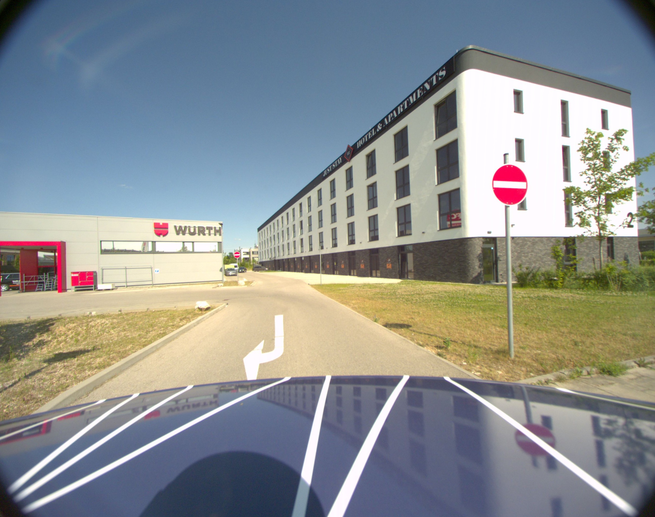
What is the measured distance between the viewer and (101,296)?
1685cm

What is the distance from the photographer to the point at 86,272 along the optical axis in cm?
2040

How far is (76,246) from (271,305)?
22.1 meters

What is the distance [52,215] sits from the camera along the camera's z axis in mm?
19504

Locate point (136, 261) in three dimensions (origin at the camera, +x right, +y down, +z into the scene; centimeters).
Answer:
(-1836, 5, 2198)

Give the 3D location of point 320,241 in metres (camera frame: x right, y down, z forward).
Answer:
(-1.18, -2.89, 34.43)

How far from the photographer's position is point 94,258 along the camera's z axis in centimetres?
2065

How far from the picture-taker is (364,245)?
23906mm

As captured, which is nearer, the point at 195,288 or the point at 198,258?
the point at 195,288

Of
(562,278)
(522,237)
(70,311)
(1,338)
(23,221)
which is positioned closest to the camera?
(1,338)

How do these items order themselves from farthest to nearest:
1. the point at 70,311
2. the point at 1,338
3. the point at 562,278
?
the point at 70,311 → the point at 562,278 → the point at 1,338

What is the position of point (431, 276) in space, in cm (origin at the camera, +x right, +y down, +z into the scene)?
(740, 109, 1658)

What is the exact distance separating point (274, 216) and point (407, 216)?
149ft

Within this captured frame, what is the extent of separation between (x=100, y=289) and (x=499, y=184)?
1093 inches

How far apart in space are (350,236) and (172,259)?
18785mm

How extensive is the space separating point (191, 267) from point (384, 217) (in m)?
20.2

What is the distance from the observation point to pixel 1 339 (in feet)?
25.6

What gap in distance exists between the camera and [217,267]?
82.0 feet

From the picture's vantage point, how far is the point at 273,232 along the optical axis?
60924 mm

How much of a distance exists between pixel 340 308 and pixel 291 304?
2601mm

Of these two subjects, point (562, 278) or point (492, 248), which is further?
point (492, 248)

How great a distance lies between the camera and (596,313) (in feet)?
19.7
